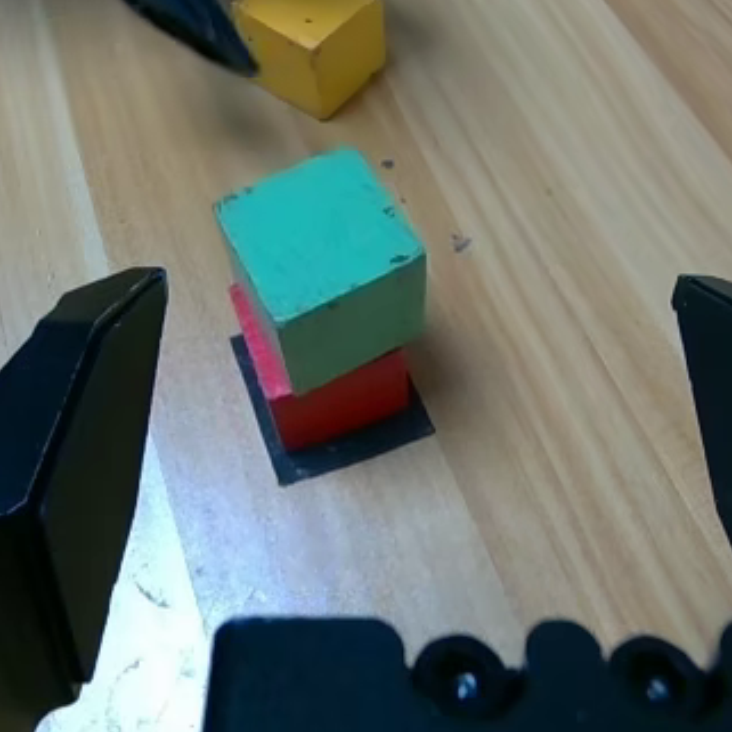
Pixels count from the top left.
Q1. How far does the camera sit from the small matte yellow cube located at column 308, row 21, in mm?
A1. It's 319 mm away.

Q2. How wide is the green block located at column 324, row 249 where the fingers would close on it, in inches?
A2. Roughly 1.6 in.

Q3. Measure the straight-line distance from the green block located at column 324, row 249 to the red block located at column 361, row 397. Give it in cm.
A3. About 5.9 cm.

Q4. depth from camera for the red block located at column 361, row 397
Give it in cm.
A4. About 25.5 cm.

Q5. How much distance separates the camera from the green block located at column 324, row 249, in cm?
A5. Approximately 21.4 cm.

